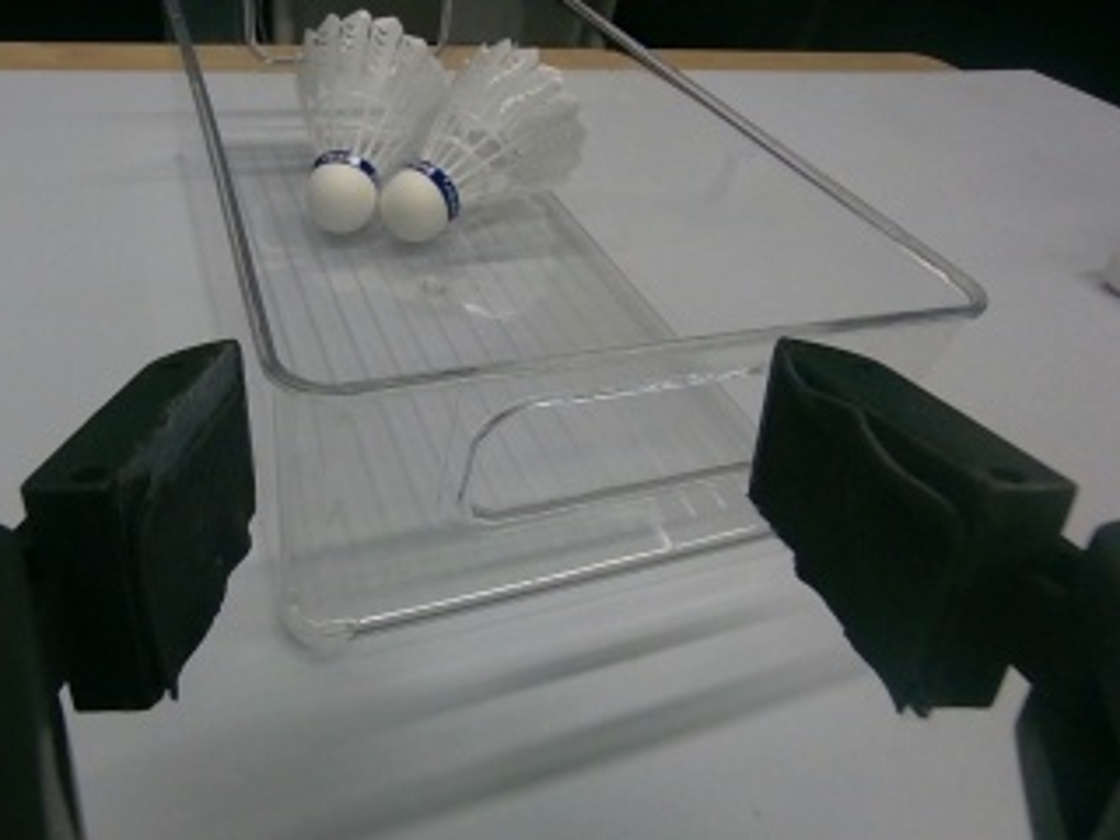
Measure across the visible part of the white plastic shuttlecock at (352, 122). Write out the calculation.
Real size ≈ 4.6 cm
Endpoints: (306, 122), (428, 122)
Size in pixels = 428 - 306 = 122 px
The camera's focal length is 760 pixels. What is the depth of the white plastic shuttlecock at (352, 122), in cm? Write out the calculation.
Distance from the camera = focal length × real size / size in pixels = 760 × 4.6 / 122 = 28.7 cm
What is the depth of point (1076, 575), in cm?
6.9
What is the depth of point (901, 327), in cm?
15.2
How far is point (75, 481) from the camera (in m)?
0.072
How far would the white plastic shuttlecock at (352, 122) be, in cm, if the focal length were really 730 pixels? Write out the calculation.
Distance from the camera = focal length × real size / size in pixels = 730 × 4.6 / 122 = 27.5 cm
